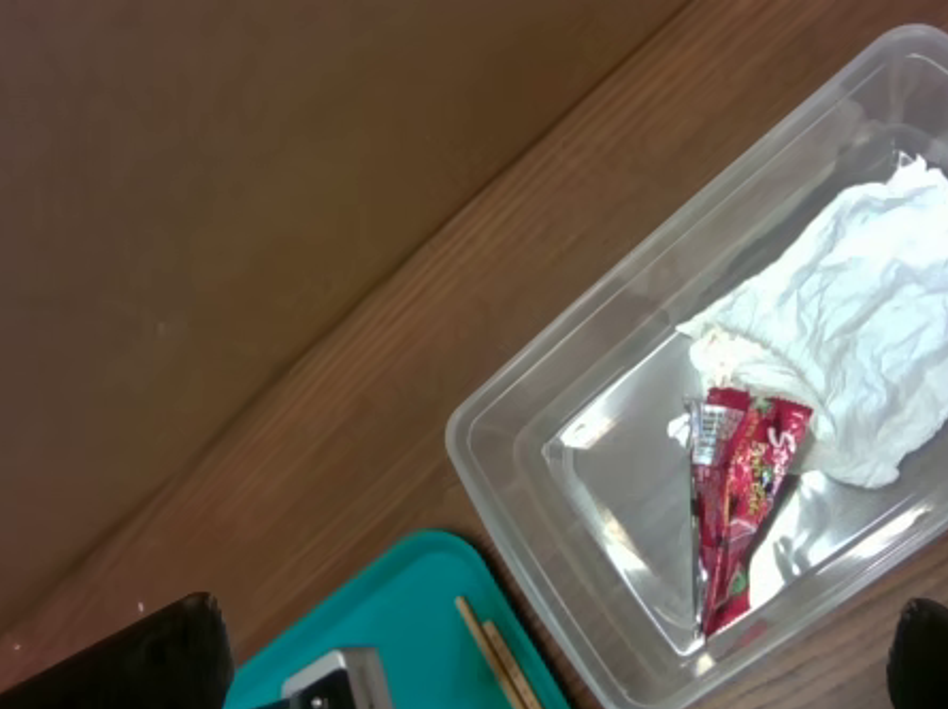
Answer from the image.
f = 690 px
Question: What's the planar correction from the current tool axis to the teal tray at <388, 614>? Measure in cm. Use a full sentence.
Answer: To center the teal tray at <388, 614> on the tool axis, the gripper moves 12.1 cm left and 28.2 cm down.

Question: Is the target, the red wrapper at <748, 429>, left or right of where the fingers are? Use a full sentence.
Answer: To line up with the red wrapper at <748, 429>, the gripper must shift right.

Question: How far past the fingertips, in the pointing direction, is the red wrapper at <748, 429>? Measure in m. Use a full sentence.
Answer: The remaining forward travel before the fingers are even with the red wrapper at <748, 429> is 0.250 m.

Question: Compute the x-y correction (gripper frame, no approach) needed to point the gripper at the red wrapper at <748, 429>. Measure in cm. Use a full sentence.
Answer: To center the red wrapper at <748, 429> on the tool axis, the gripper moves 10.0 cm right and 10.4 cm down.

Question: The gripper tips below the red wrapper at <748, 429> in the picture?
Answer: Yes.

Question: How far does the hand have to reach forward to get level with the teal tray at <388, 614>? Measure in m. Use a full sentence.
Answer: For the fingertips to be even with the teal tray at <388, 614>, the arm must advance 0.303 m.

